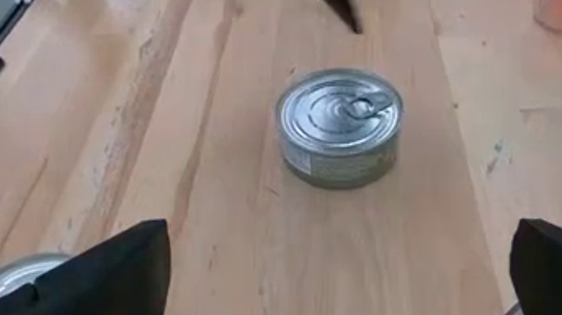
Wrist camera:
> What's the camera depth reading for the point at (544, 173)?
33.9 cm.
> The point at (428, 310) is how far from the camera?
28.3 cm.
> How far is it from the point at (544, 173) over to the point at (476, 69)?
11.5 cm.
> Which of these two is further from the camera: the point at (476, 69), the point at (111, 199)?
The point at (476, 69).
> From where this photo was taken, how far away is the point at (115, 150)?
39.5 cm.
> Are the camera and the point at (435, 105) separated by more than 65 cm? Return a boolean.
False
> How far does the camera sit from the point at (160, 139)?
39.9 cm.
